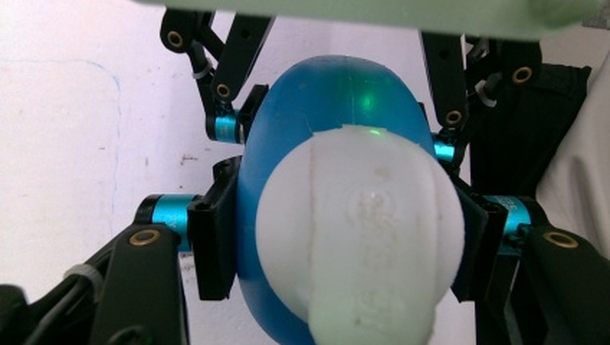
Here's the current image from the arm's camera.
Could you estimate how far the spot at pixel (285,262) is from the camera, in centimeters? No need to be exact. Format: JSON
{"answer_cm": 6}
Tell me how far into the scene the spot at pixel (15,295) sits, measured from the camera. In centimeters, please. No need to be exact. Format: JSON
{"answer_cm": 6}
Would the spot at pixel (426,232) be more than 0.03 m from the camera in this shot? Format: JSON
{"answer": true}
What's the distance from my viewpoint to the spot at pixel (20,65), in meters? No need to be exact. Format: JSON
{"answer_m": 0.26}
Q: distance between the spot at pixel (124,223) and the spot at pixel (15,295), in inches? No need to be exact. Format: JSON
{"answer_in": 9}
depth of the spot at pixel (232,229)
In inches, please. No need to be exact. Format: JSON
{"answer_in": 3}
